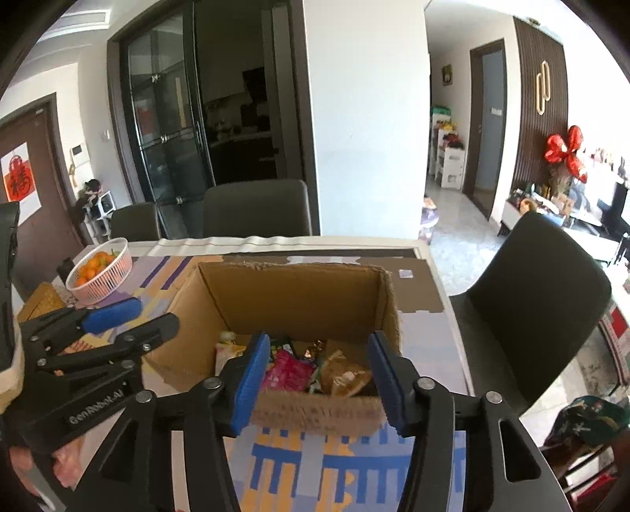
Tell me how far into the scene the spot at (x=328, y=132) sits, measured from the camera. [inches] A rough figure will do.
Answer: About 43 inches.
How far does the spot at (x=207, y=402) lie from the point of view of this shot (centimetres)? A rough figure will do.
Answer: About 6 centimetres.
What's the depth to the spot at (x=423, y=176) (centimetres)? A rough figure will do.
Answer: About 116 centimetres.
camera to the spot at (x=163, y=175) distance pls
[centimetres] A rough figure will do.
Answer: About 151 centimetres.
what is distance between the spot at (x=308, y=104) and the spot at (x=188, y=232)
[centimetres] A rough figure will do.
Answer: About 141 centimetres.
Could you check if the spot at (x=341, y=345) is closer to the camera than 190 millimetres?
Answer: No.
